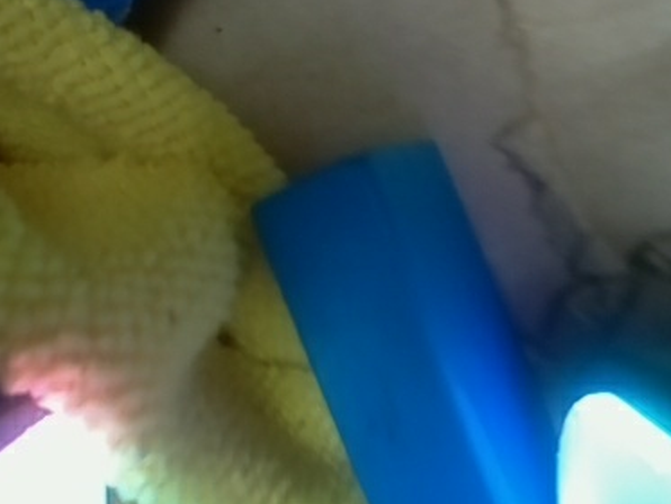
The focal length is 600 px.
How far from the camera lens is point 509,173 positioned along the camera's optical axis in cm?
8.0

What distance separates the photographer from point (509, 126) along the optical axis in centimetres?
7.8

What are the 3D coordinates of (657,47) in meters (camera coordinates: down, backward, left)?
(-0.024, -0.068, -0.038)

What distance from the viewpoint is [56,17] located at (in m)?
0.065

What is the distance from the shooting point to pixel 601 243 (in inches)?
3.15

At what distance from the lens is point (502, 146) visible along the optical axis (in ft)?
0.259

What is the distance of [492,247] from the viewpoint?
0.083 metres

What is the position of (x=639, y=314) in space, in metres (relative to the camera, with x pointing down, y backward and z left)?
(0.008, -0.081, -0.041)

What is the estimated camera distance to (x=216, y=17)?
0.079 meters

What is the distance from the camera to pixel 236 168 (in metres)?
0.078

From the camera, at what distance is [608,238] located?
0.079m

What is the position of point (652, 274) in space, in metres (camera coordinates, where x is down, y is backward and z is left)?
(0.003, -0.079, -0.042)
